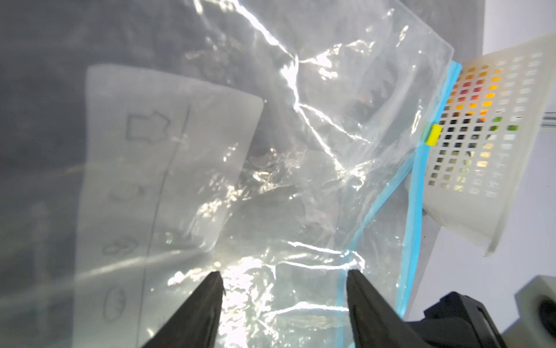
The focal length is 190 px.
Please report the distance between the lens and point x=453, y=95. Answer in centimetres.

Point x=453, y=95 sits about 27.8 centimetres away.

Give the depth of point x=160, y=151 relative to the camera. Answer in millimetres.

Point x=160, y=151 sits about 82 millimetres away.

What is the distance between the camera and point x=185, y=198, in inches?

Roughly 3.6 inches.

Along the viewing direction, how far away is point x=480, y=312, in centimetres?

Maybe 16.1 centimetres.

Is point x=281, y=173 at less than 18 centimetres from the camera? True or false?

True

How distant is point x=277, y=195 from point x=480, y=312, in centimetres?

It's about 19.4 centimetres.

